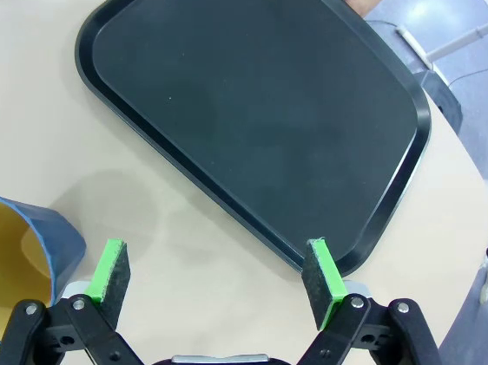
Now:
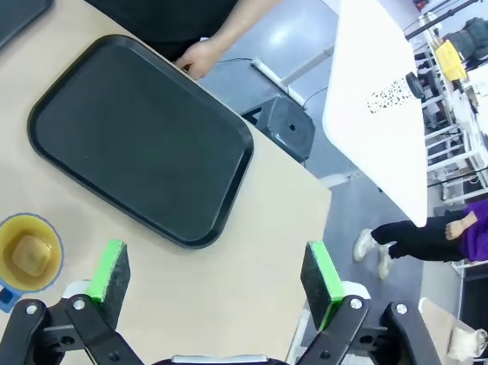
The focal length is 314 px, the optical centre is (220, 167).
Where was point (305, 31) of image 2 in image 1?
[451, 6]
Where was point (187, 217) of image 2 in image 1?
[320, 225]
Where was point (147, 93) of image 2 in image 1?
[283, 14]
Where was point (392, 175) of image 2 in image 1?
out of view
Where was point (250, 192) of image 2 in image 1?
[415, 198]
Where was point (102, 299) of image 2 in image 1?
on the gripper
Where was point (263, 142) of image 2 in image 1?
[440, 123]
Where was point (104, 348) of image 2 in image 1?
on the gripper
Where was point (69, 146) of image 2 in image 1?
[142, 78]
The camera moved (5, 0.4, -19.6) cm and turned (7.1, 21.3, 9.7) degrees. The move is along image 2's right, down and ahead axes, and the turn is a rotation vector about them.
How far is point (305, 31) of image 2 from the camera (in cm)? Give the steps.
Match in image 1: (451, 6)
Lens distortion: too large to triangulate
Depth ≈ 249.8 cm
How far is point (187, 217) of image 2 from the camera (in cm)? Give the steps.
Match in image 1: (320, 225)
Lens distortion: small
With the camera's turn undone = (320, 225) rotated by (-7.1, -21.3, -9.7) degrees = (213, 255)
Disparity in y = 255 - 217 = 38 px
Pixels from centre = 255 - 167 = 88 px
Depth = (focal length × move down - pixels from centre × move ahead) / disparity = (314 × 0.4 - 88 × (-19.6)) / 38 = (125.6 - (-1724.8)) / 38 = 1850.4 / 38 = 48.7 cm
